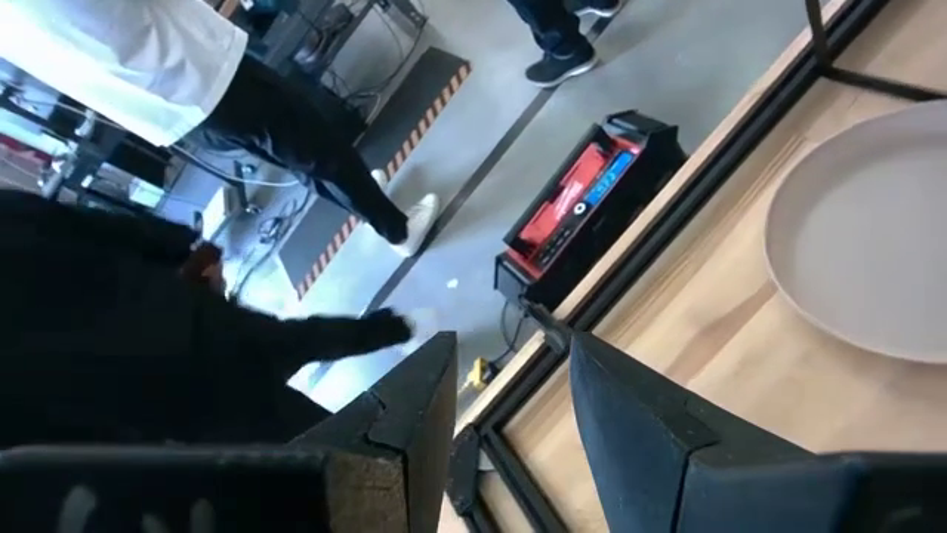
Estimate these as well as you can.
To be in line with the beige plate at (x=855, y=219), the fingertips should slide 272 mm to the right.
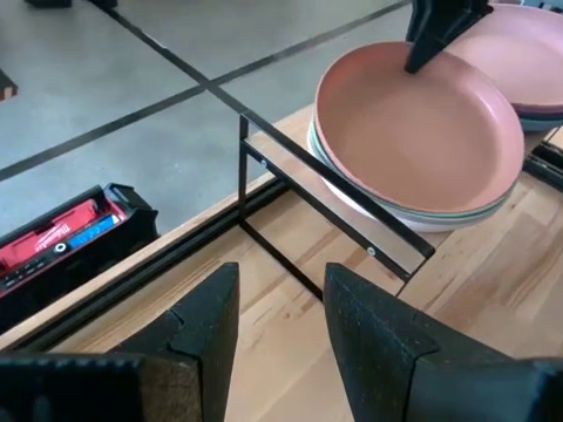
To be in line with the pink plate at (x=420, y=133), the fingertips should slide 151 mm to the right.
